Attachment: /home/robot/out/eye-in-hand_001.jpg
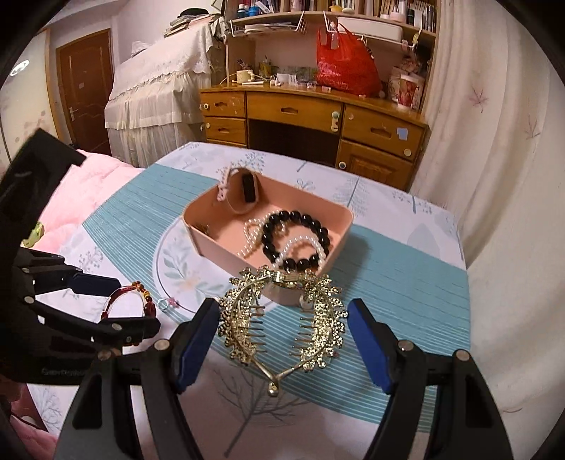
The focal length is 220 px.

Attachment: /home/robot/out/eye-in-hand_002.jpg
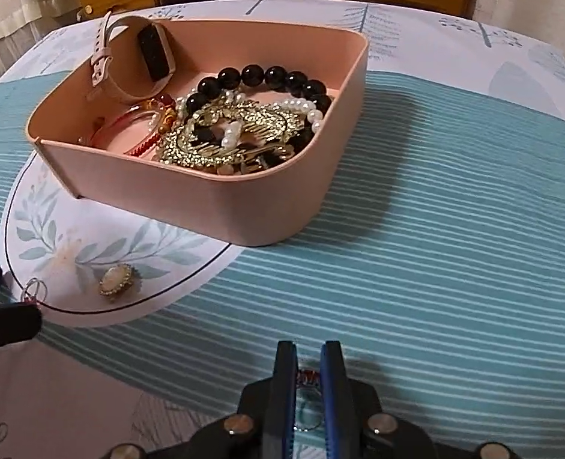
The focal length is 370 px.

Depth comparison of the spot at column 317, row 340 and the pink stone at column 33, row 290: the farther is the pink stone at column 33, row 290.
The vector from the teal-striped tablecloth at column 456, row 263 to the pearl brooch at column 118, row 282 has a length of 6 in.
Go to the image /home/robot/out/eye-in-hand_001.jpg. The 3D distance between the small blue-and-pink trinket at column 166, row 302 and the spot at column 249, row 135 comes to 42 in.
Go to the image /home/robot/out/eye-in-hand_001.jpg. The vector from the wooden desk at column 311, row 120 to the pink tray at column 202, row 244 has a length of 33 in.
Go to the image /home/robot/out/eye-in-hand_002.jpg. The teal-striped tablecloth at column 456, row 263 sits 6 in from the camera.
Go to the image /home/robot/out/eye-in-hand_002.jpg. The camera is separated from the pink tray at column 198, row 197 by 6 in.
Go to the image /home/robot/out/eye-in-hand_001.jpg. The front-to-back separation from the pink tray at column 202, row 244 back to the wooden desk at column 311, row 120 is 24 in.
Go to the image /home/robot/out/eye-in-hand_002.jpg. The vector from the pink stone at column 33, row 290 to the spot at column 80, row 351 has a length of 2 in.
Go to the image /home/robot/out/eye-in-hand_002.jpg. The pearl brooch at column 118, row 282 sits 6 in from the camera.
